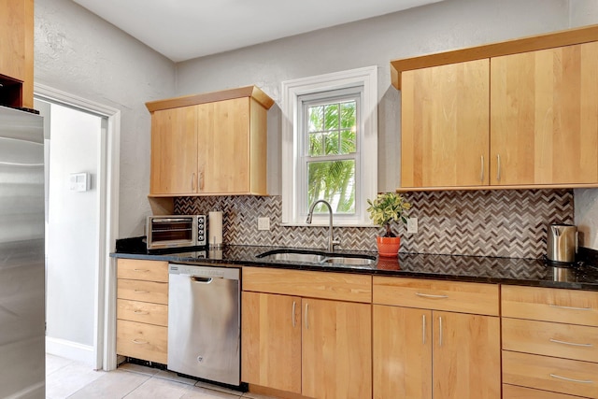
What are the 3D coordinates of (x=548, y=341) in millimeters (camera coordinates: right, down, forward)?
(1214, 690, 1511)

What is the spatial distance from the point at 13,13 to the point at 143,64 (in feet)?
4.54

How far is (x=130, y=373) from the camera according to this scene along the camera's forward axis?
2.47 meters

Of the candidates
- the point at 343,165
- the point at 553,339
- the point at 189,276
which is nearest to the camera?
the point at 553,339

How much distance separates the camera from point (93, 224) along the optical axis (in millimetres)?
2639

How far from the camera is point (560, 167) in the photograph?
5.84 feet

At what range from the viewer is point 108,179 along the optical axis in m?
2.59

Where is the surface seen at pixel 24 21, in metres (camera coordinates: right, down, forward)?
(-1.41, -0.91, 1.60)

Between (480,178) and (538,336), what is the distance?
906mm

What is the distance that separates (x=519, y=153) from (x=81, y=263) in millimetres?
3419

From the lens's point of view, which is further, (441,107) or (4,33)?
(441,107)

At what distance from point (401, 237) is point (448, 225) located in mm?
353

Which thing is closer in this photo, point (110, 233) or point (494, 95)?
point (494, 95)

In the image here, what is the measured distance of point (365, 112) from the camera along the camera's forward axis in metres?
2.54

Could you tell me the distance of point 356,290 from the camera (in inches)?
73.6

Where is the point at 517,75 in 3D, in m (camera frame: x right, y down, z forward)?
(1.31, -0.75, 1.87)

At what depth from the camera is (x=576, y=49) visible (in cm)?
176

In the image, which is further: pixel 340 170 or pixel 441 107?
pixel 340 170

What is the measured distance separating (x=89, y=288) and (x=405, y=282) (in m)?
2.59

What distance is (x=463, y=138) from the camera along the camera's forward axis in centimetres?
197

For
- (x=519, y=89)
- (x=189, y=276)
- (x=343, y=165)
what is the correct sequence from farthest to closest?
(x=343, y=165) → (x=189, y=276) → (x=519, y=89)

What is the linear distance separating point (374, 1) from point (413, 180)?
1394mm

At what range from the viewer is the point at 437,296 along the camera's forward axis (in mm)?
1698
